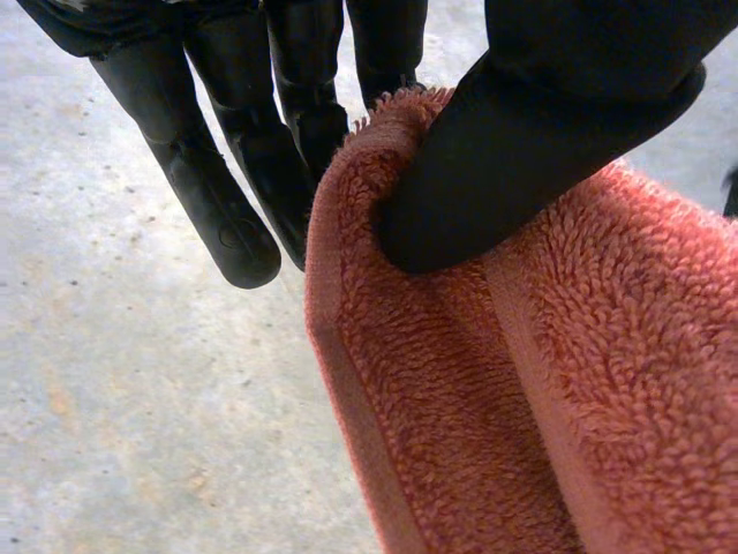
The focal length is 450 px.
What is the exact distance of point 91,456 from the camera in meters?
0.57

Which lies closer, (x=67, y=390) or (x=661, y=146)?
(x=67, y=390)

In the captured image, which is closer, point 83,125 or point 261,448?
point 261,448

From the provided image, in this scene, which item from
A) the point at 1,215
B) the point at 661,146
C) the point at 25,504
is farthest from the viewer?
the point at 661,146

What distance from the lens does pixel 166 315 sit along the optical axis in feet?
2.15

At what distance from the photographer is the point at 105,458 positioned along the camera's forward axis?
574 mm

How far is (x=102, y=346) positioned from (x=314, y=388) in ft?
0.98

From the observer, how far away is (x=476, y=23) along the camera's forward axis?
1067 mm

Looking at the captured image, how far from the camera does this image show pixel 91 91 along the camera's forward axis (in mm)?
765

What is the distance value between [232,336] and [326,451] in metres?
0.21

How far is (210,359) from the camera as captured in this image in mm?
647

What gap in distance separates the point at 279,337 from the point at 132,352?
0.668 ft

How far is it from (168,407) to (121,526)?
0.481 feet

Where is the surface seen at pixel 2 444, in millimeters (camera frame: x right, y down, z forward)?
(-455, 203, 556)

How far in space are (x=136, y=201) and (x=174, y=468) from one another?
406mm

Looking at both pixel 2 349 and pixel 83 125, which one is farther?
pixel 83 125

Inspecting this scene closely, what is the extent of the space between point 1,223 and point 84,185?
0.12m

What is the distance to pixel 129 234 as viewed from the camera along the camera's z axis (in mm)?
688

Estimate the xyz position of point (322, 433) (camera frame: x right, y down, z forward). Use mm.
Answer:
(-68, 217, 644)

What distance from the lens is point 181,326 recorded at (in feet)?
2.15

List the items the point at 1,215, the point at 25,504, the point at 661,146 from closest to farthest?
the point at 25,504 < the point at 1,215 < the point at 661,146

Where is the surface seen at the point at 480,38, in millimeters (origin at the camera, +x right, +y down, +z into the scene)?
(257, -566, 1050)

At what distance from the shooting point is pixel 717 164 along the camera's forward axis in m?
0.99
